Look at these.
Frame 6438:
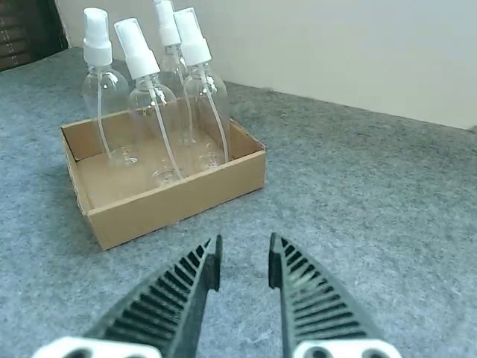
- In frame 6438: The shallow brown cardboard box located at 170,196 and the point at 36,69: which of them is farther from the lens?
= point at 36,69
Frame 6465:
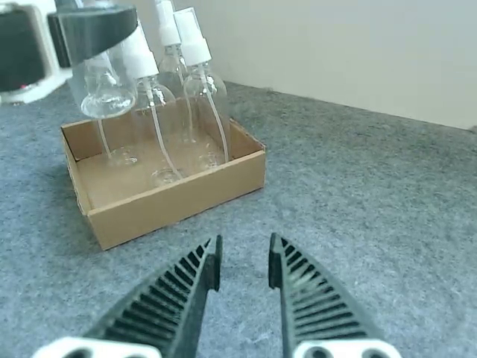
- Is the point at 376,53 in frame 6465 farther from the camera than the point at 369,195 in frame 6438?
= Yes.
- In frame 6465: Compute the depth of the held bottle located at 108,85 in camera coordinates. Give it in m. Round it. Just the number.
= 0.22
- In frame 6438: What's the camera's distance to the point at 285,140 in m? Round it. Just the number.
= 0.39
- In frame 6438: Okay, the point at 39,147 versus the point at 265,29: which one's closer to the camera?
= point at 39,147
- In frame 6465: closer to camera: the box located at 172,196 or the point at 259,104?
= box located at 172,196
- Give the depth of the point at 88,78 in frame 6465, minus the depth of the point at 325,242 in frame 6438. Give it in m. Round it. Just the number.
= -0.05
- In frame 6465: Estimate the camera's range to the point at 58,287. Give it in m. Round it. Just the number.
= 0.24
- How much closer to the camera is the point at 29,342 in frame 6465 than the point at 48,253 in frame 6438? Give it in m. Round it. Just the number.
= 0.06
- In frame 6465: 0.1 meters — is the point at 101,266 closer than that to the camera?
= No.
